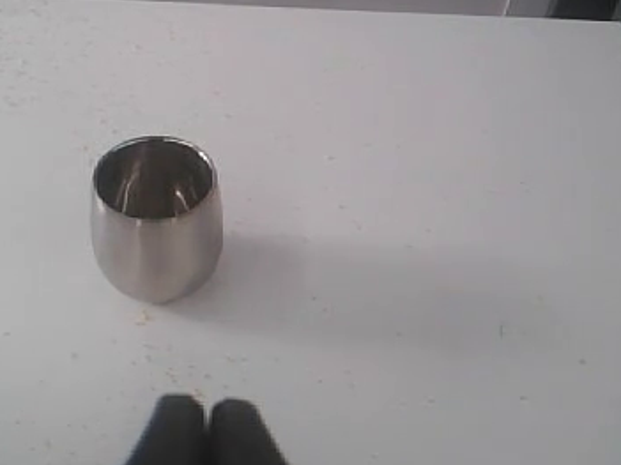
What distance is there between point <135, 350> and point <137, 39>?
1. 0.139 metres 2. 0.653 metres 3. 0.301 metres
3

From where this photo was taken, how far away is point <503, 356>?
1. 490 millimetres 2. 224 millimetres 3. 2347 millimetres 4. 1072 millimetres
1

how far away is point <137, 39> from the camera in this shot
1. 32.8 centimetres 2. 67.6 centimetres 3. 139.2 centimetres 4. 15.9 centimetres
2

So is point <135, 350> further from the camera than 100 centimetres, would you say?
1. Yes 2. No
2

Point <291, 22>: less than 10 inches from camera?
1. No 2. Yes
1

